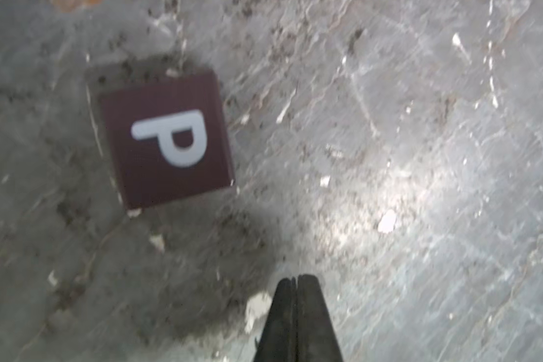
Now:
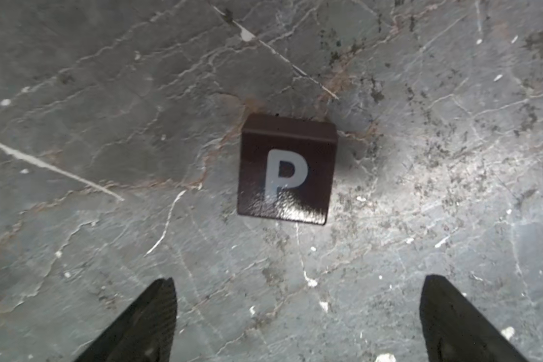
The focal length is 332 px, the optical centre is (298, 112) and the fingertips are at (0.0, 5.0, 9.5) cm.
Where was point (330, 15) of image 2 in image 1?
out of view
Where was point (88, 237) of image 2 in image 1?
out of view
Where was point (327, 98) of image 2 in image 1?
out of view
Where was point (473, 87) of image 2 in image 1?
out of view
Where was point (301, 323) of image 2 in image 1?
[130, 281]
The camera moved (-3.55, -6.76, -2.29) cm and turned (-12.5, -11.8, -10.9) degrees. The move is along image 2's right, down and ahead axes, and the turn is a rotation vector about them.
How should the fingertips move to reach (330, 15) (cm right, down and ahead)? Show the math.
In image 1: out of view, so can't triangulate
Estimated depth ≈ 10.4 cm
Right of the camera ≈ 1.0 cm
Down from the camera ≈ -2.8 cm
From the fingertips = (right, down, depth) − fingertips = (1.0, -2.8, 10.4) − (0.0, 5.0, 9.5) = (1.0, -7.8, 0.9) cm
Between the fingers? no
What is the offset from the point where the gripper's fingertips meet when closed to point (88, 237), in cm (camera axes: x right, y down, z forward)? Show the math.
In image 1: out of view, so can't triangulate
Estimated depth ≈ 13.1 cm
Right of the camera ≈ -8.3 cm
Down from the camera ≈ 4.6 cm
From the fingertips = (right, down, depth) − fingertips = (-8.3, 4.6, 13.1) − (0.0, 5.0, 9.5) = (-8.3, -0.4, 3.6) cm
Between the fingers? no
